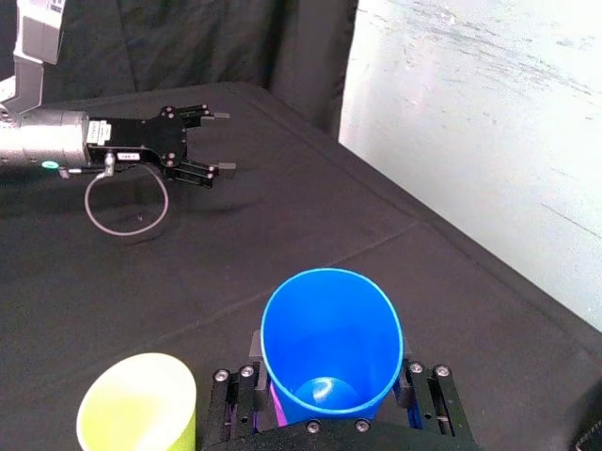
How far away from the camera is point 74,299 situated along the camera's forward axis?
1.181 ft

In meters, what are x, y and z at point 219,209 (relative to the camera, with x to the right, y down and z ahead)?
(-0.112, -0.030, 0.488)

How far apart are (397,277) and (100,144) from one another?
344 mm

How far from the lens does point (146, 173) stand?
0.535 m

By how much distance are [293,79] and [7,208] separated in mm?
631

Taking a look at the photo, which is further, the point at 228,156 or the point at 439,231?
the point at 228,156

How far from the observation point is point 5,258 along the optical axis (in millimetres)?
391

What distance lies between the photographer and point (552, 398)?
1.053 ft

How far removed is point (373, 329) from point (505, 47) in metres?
0.653

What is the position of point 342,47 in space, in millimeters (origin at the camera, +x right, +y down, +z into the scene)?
(85, -414, 827)

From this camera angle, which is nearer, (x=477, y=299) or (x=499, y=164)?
(x=477, y=299)

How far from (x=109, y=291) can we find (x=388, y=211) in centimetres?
35.3

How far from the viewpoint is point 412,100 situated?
828mm

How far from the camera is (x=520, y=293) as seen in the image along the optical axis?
1.358 ft

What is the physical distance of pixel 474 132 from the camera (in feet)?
2.362

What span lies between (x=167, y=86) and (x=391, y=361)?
0.790m

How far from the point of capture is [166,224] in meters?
0.456

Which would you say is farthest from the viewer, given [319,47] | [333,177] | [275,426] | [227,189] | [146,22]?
[319,47]

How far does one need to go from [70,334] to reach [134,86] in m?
0.584

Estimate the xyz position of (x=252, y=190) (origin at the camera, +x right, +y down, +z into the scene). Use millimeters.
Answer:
(-74, -59, 527)

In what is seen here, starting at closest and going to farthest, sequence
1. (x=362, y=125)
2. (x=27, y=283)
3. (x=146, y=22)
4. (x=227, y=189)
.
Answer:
(x=27, y=283) → (x=227, y=189) → (x=146, y=22) → (x=362, y=125)

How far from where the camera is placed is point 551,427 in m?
0.302
